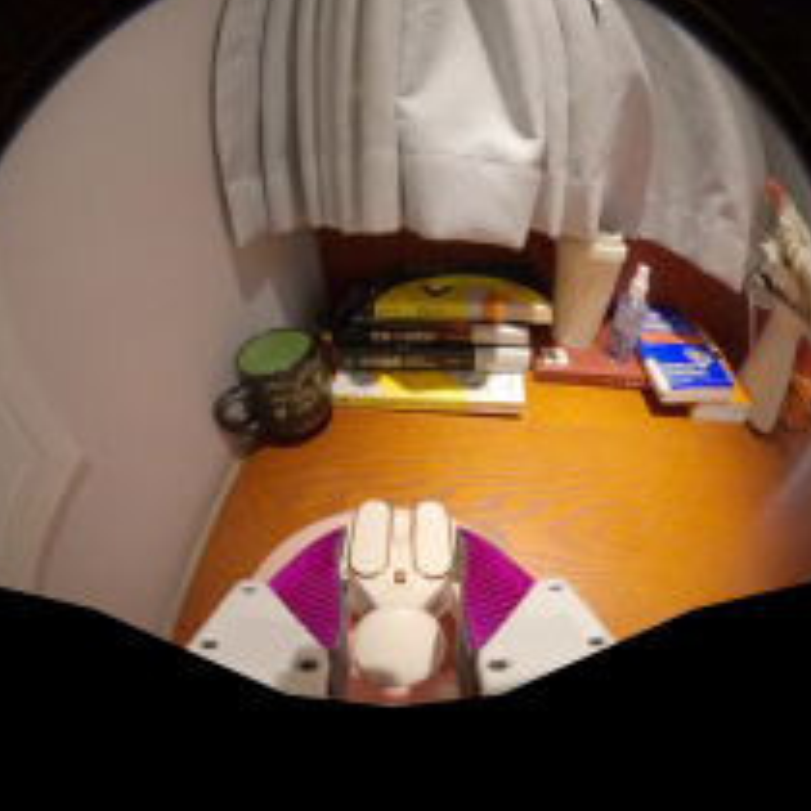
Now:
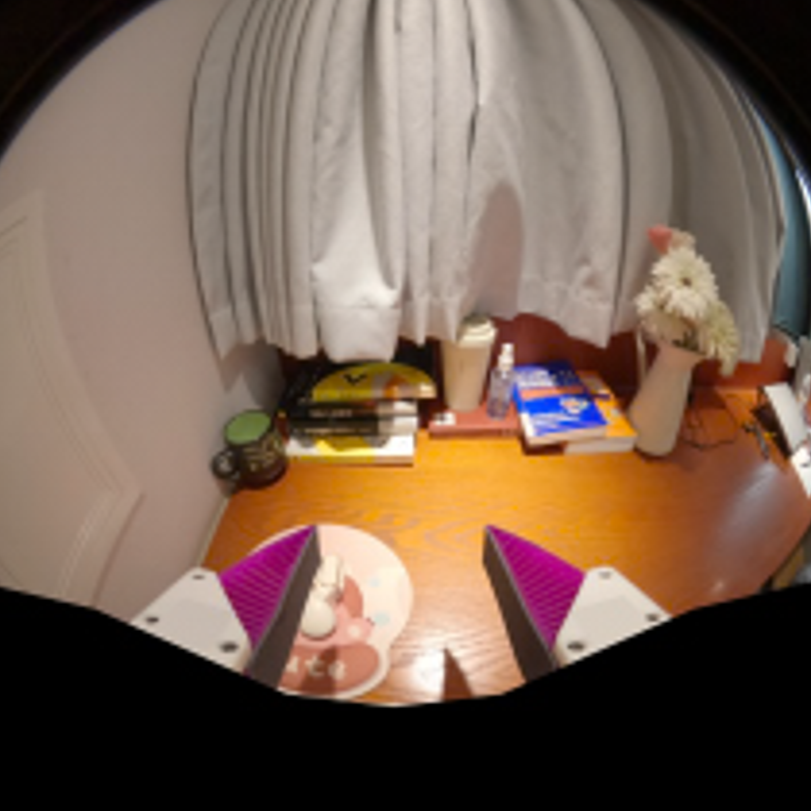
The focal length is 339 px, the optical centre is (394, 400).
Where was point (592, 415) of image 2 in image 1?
[718, 372]
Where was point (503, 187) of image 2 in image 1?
[638, 79]
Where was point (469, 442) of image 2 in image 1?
[586, 391]
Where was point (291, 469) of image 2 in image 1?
[338, 417]
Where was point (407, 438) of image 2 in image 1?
[514, 378]
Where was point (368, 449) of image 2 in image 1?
[458, 391]
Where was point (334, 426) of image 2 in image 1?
[406, 356]
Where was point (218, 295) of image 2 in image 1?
[241, 159]
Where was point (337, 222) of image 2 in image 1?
[439, 56]
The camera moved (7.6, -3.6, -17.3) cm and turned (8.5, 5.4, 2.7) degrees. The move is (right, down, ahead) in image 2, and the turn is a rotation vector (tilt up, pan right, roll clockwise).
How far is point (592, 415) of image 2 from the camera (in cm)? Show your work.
Match in image 1: (718, 372)
Lens distortion: too large to triangulate
Depth ≈ 50.3 cm
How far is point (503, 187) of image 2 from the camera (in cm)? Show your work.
Match in image 1: (638, 79)
Lens distortion: too large to triangulate
Depth ≈ 35.9 cm
